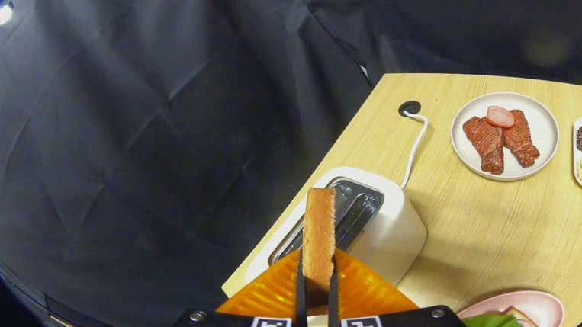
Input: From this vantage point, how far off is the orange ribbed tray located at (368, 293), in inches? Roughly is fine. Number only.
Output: 4
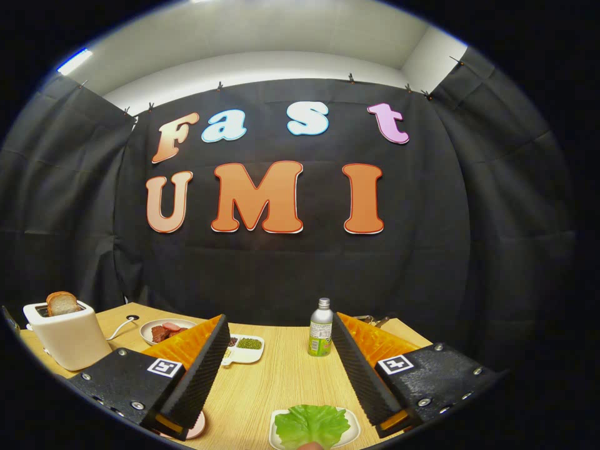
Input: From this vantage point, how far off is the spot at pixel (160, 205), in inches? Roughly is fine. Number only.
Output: 34
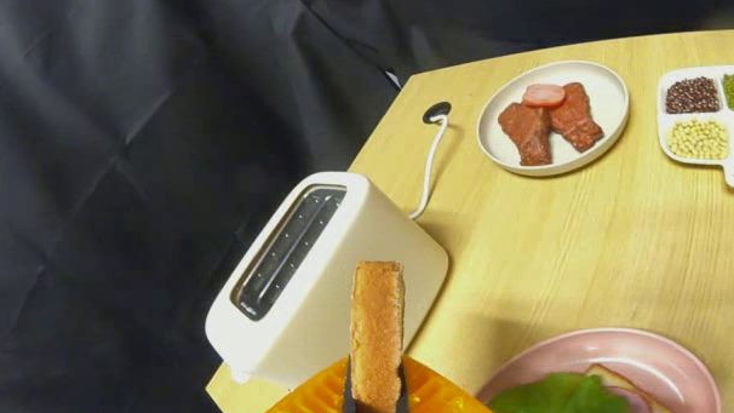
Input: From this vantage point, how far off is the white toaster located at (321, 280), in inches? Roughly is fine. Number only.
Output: 12
